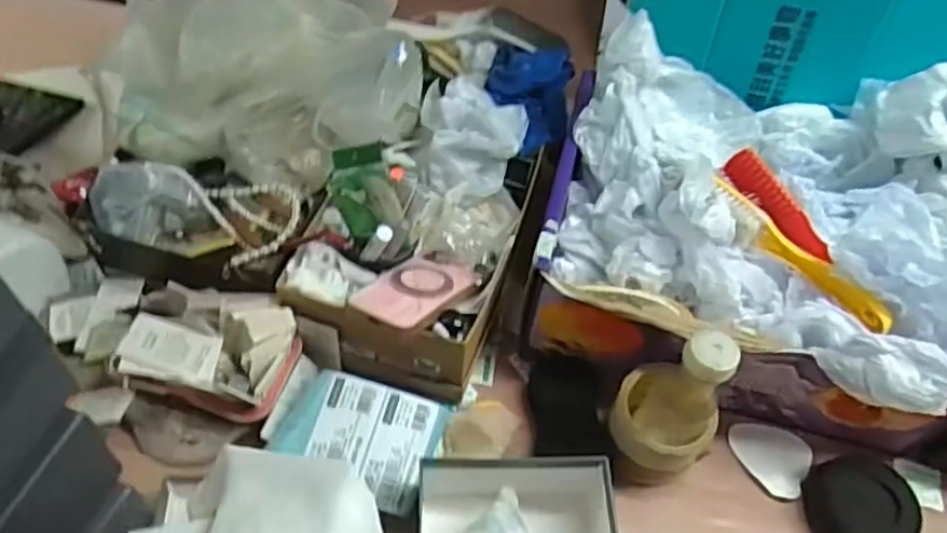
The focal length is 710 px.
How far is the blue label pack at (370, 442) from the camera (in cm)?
64.6
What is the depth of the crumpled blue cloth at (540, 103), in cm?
80.0
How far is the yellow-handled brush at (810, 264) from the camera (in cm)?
64.9
